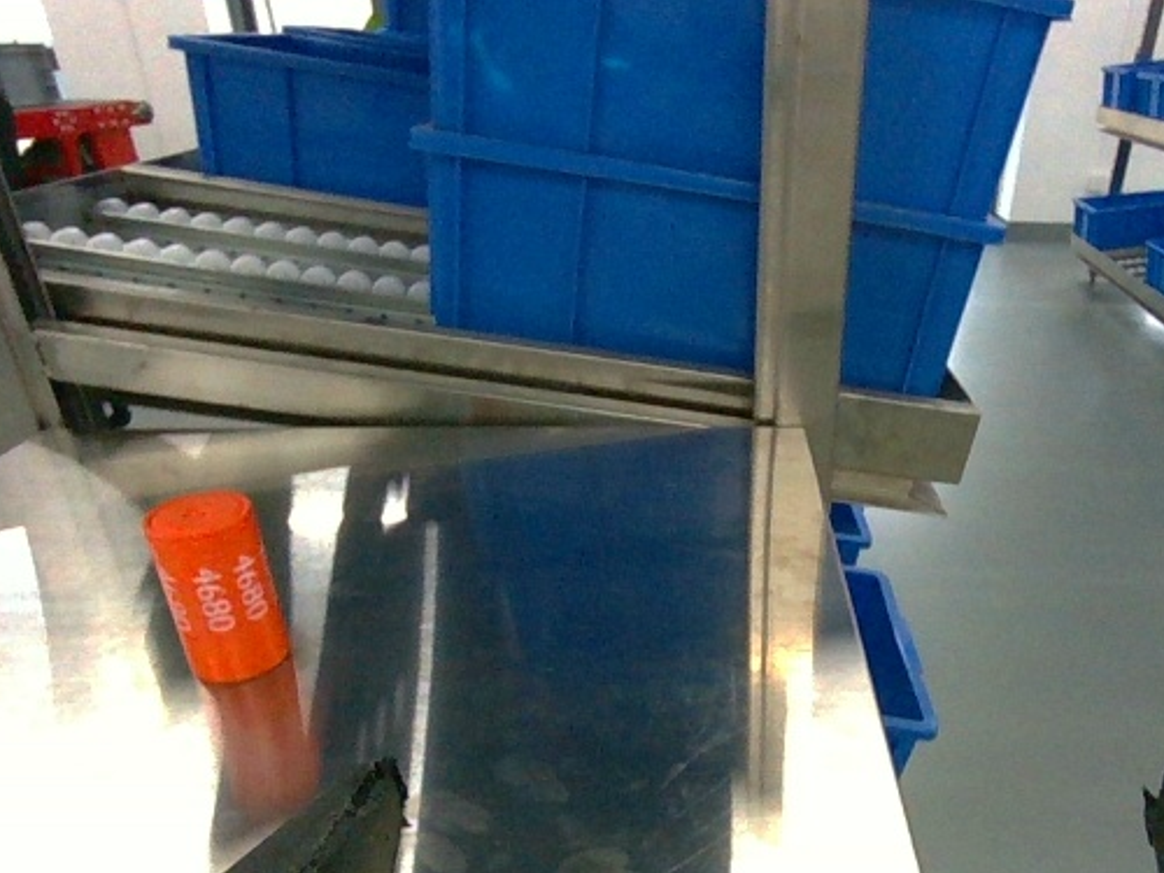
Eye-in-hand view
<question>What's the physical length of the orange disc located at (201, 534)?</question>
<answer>9.0cm.</answer>
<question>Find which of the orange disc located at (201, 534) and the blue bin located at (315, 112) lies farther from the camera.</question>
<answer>The blue bin.</answer>
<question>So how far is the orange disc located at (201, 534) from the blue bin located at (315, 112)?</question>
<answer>94.6cm.</answer>
